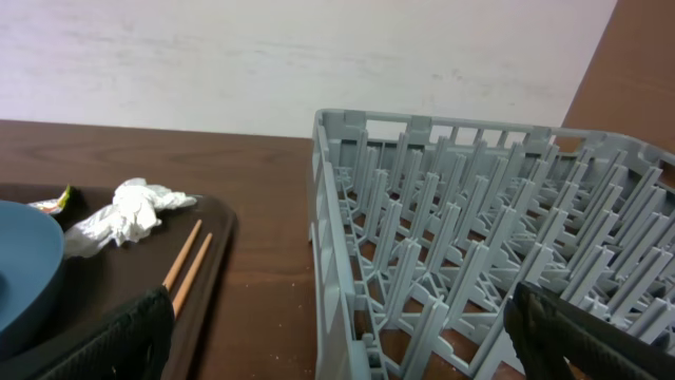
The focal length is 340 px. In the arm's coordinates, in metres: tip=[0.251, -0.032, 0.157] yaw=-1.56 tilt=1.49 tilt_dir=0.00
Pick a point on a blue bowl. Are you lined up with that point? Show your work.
Blue bowl: pixel (32, 233)
Going straight down, the gripper lands: below the image
Gap right in the image ~ -0.246 m
Gap up in the image ~ 0.166 m
Image right, in the arm's axes = (cos(yaw), sin(yaw)) = (cos(-1.56), sin(-1.56)) = (0.011, -1.000)
Image up, in the arm's axes = (-sin(yaw), cos(yaw)) = (1.000, 0.011)
Move = gap right * image right + gap up * image up = -0.246 * (0.011, -1.000) + 0.166 * (1.000, 0.011) = (0.163, 0.248) m
Goal = tip + move = (0.251, -0.032) + (0.163, 0.248) = (0.414, 0.216) m
Distance to move = sqrt(0.163**2 + 0.248**2) = 0.297 m
Lined up (within 0.02 m)? 0.297 >= 0.02, so no
